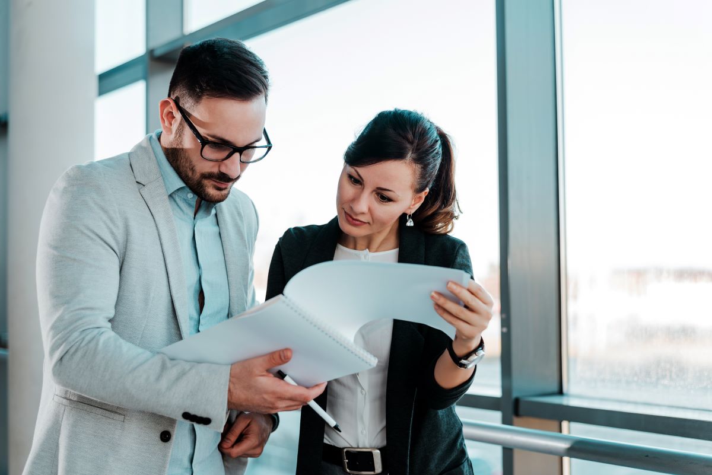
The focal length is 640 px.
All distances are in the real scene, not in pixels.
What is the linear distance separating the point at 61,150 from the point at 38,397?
134 cm

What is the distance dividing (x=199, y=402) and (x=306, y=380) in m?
0.20

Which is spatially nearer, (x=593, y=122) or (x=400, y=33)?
(x=593, y=122)

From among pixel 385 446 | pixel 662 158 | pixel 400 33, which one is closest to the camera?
pixel 385 446

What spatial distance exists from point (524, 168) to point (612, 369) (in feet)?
2.44

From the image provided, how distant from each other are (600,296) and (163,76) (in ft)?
9.17

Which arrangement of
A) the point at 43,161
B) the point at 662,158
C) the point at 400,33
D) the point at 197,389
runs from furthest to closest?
the point at 43,161 → the point at 400,33 → the point at 662,158 → the point at 197,389

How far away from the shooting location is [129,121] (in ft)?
13.9

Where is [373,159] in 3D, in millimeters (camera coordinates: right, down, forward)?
(41, -183, 1504)

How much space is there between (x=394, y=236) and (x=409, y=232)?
6cm

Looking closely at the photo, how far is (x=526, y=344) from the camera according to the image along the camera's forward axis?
7.27 ft

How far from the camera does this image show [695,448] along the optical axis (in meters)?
1.88

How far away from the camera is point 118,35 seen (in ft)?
14.2

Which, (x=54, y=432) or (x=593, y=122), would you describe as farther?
(x=593, y=122)

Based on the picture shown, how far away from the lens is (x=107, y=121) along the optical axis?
443 centimetres

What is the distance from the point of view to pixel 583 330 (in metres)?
2.23

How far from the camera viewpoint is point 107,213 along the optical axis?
131cm

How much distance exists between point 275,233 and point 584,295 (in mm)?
1681

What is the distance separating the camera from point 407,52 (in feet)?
9.00

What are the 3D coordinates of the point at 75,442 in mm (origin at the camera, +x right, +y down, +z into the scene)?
(-564, 411, 1280)

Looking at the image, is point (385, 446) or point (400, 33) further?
point (400, 33)

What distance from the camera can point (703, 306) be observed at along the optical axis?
6.30 feet

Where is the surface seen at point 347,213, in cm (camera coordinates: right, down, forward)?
(-2, -6, 153)
